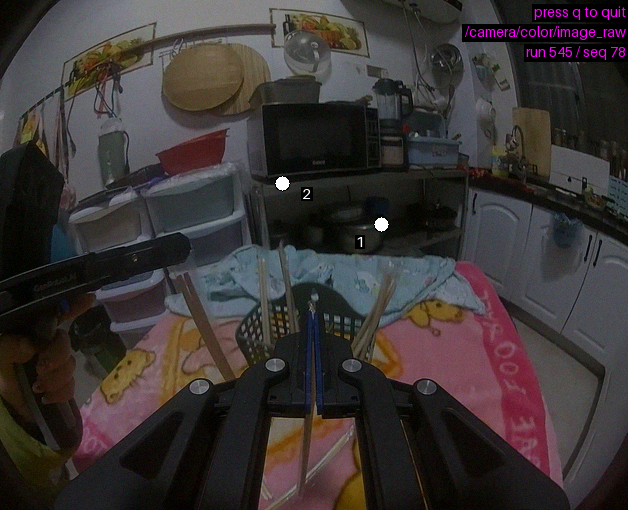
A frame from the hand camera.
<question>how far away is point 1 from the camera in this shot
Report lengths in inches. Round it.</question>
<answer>39 inches</answer>
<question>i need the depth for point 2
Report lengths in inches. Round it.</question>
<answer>31 inches</answer>
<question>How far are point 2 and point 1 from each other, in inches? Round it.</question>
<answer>18 inches</answer>
